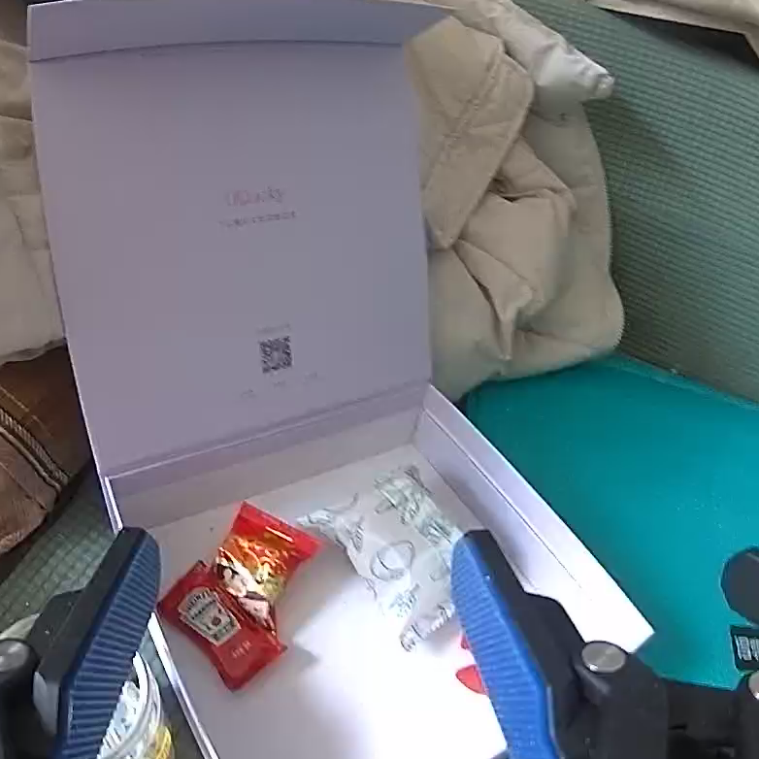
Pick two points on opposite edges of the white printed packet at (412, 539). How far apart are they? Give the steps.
Physical size ~ 5.7 cm
Opposite edges: (364, 578), (445, 515)
Size in the image = sqrt((445 - 364)**2 + (578 - 515)**2) = 103 px
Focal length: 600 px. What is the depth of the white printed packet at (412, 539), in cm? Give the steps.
Depth = focal length * physical size / size in the image = 600 * 5.7 / 103 = 33.2 cm
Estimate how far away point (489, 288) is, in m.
0.425
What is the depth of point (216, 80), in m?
0.288
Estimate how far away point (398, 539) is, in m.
0.311
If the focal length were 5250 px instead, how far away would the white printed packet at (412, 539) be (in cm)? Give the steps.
Depth = focal length * physical size / size in the image = 5250 * 5.7 / 103 = 290.5 cm
